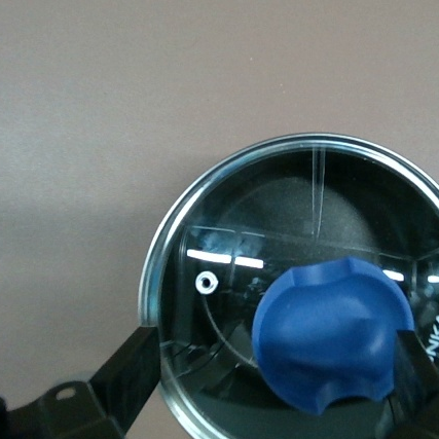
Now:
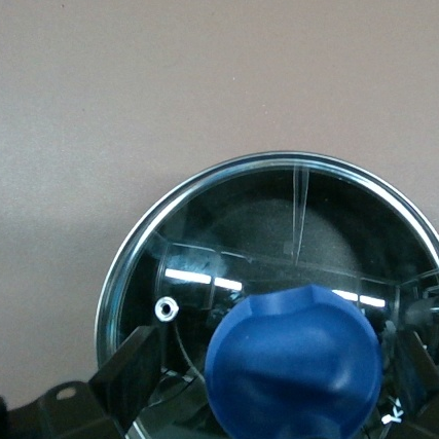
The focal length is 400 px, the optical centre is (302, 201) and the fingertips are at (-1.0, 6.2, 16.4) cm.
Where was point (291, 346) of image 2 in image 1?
[330, 313]
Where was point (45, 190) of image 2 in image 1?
[73, 173]
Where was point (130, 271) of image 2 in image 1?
[168, 249]
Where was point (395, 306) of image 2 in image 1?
[412, 281]
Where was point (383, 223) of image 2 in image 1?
[401, 199]
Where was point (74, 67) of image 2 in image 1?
[94, 51]
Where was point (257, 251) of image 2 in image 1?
[278, 230]
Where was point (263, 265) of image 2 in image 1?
[285, 244]
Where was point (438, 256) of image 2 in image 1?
out of view
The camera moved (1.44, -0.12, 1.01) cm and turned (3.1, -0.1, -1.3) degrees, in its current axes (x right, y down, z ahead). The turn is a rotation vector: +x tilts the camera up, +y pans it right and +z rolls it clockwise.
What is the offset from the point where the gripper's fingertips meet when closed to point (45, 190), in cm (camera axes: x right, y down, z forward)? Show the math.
Match in image 1: (73, 173)
Lens distortion: small
Without the rotation = (73, 173) rotated by (-3.1, 0.1, 1.3) degrees = (75, 190)
Shift in x = 75 - 45 = 30 px
Pixels from centre = 75 - 302 = -227 px
Depth = (focal length × move right - pixels from centre × move ahead) / shift = (400 × 1.44 - (-227) × 1.01) / 30 = (576 - (-229.27)) / 30 = 805.27 / 30 = 26.8 cm
Right of the camera ≈ -17.4 cm
Down from the camera ≈ -0.8 cm
Offset = (right, down, depth) - fingertips = (-17.4, -0.8, 26.8) - (-1.0, 6.2, 16.4) = (-16.4, -7.0, 10.4) cm
Between the fingers? no
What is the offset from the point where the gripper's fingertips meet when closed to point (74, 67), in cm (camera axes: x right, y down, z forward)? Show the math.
Match in image 1: (94, 51)
Lens distortion: small
Without the rotation = (94, 51) rotated by (-3.1, 0.1, 1.3) degrees = (102, 71)
Shift in x = 102 - 74 = 28 px
Pixels from centre = 102 - 302 = -200 px
Depth = (focal length × move right - pixels from centre × move ahead) / shift = (400 × 1.44 - (-200) × 1.01) / 28 = (576 - (-202)) / 28 = 778 / 28 = 27.8 cm
Right of the camera ≈ -16.0 cm
Down from the camera ≈ -9.5 cm
Offset = (right, down, depth) - fingertips = (-16.0, -9.5, 27.8) - (-1.0, 6.2, 16.4) = (-15.0, -15.7, 11.4) cm
Between the fingers? no
